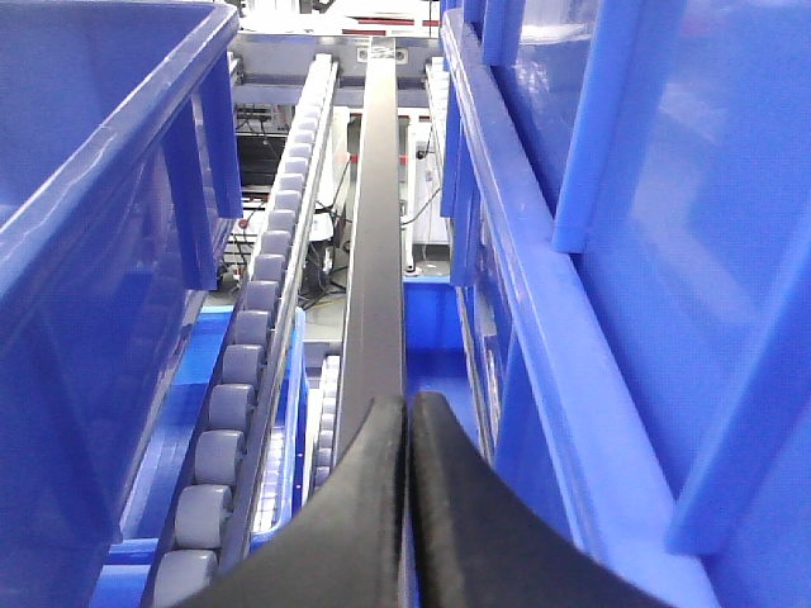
Given the gripper's current pointing direction, how far ahead of the fingertips is the blue bin at pixel (119, 171)? No need to be exact.
around 6 inches
Is the target, the blue bin at pixel (119, 171), left or right of where the fingers are?
left
